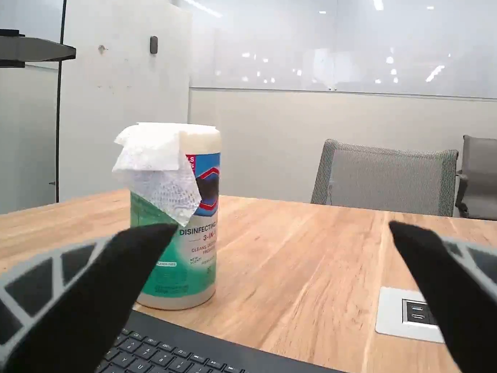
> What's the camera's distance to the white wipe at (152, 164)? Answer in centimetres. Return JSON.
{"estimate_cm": 36.3}
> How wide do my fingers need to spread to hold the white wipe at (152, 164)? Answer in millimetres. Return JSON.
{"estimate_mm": 75}
